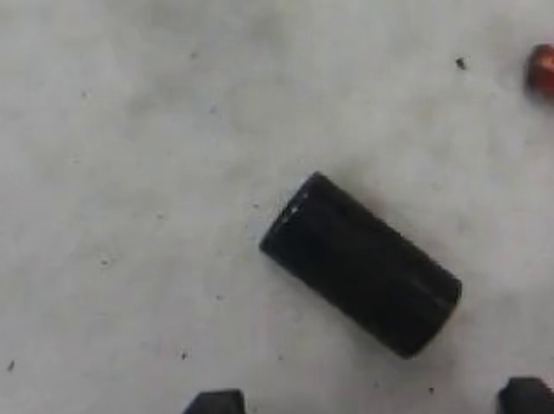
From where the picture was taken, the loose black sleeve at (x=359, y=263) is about 15 cm away.
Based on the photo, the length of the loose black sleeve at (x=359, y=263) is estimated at 3 cm.
